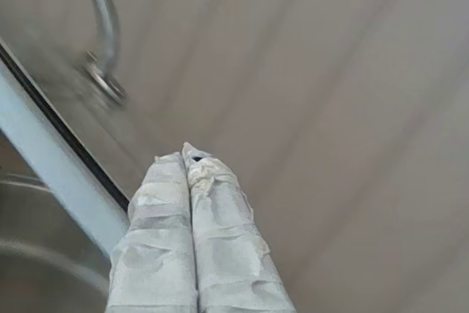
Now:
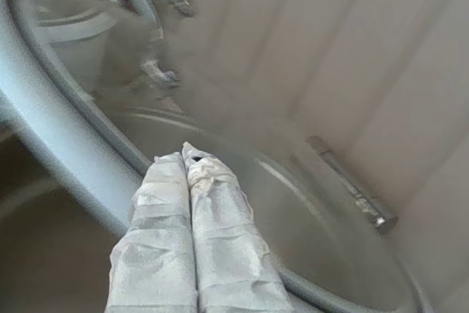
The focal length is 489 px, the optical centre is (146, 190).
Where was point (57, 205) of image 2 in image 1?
out of view
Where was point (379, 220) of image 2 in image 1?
hidden
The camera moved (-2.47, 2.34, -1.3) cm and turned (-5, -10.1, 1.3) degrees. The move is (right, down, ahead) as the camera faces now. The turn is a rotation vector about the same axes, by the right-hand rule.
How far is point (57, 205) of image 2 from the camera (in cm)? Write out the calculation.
Same point in image 1: out of view, so can't triangulate
Estimated depth ≈ 45.4 cm
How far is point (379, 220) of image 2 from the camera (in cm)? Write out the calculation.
Same point in image 1: hidden, so can't triangulate
Estimated depth ≈ 40.3 cm
